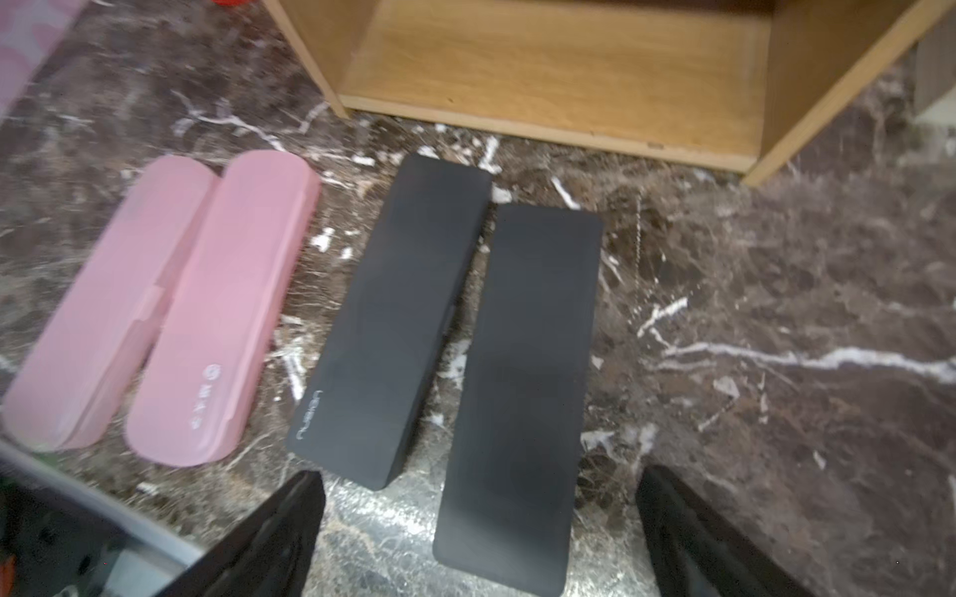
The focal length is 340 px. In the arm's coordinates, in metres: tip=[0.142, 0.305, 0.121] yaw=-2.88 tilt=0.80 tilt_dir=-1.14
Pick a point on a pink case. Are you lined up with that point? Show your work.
Pink case: at (197, 388)
Spot straight below the gripper: (503, 458)
Gap right in the picture ≈ -0.200 m
Gap up in the picture ≈ 0.034 m
Picture right, in the arm's axes = (cos(yaw), sin(yaw)) = (cos(-2.88), sin(-2.88)) = (-0.966, -0.259)
Picture up, in the arm's axes = (-sin(yaw), cos(yaw)) = (0.259, -0.966)
Move = gap right * picture right + gap up * picture up = -0.200 * (-0.966, -0.259) + 0.034 * (0.259, -0.966) = (0.202, 0.019) m
Goal = tip + move = (0.142, 0.305) + (0.202, 0.019) = (0.344, 0.324) m
Length of the move = sqrt(0.202^2 + 0.019^2) = 0.203 m
Lined up (within 0.02 m)? 0.203 >= 0.02, so no
